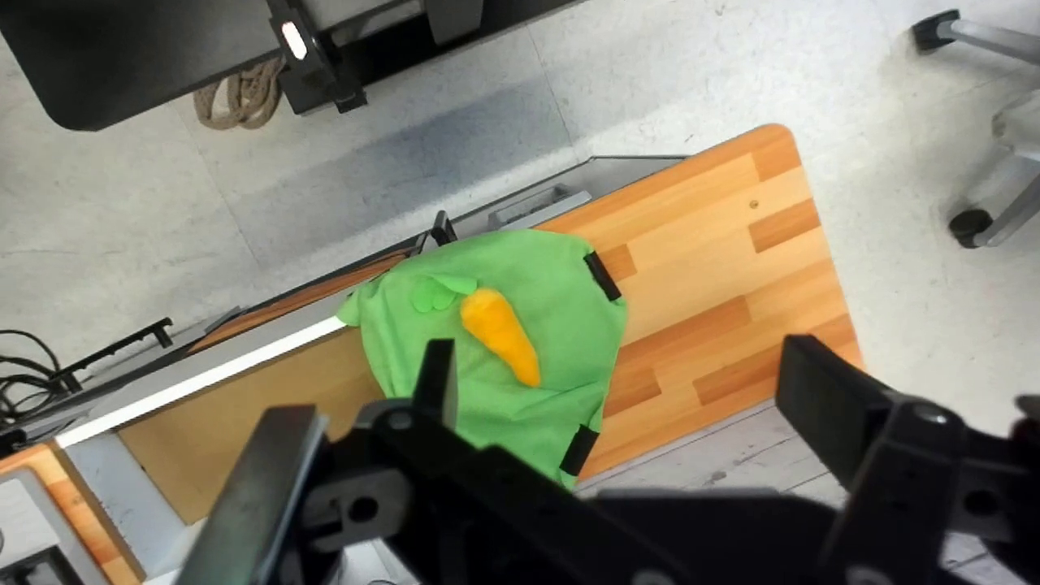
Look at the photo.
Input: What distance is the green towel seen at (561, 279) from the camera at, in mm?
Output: 541 mm
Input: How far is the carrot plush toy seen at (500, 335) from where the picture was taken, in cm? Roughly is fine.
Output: 52 cm
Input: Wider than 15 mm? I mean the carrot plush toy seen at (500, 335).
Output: yes
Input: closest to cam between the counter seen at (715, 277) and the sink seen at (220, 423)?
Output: the counter
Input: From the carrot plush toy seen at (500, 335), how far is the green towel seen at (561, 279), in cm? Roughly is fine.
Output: 8 cm
